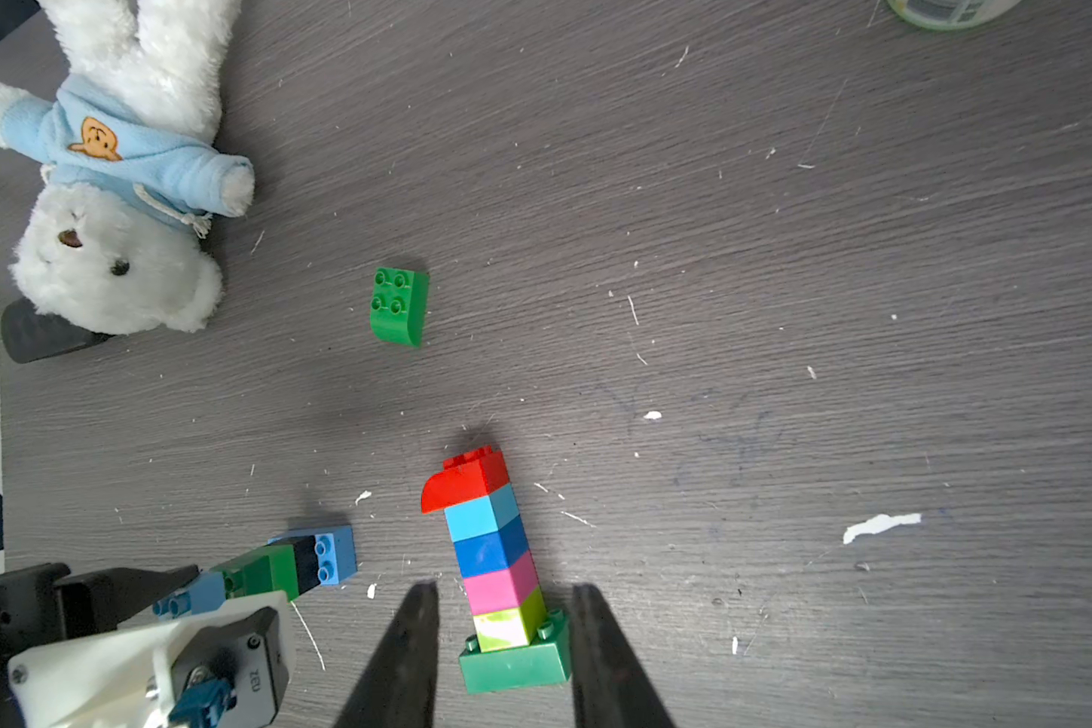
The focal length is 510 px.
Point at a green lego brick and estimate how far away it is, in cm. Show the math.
Position in the image: (401, 288)
Opposite edges: (393, 342), (403, 270)
Span in pixels = √((403 − 393)² + (342 − 270)²) = 73 px
Physical span ≈ 4.6 cm
Depth = focal length × physical span / span in pixels = 510 × 4.6 / 73 = 32.1 cm
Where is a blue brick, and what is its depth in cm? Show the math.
Position in the image: (487, 552)
Opposite edges: (458, 564), (524, 536)
Span in pixels = √((524 − 458)² + (564 − 536)²) = 72 px
Physical span ≈ 4.1 cm
Depth = focal length × physical span / span in pixels = 510 × 4.1 / 72 = 29.0 cm
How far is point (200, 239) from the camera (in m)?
0.455
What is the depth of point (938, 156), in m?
0.237
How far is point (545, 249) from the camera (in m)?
0.317
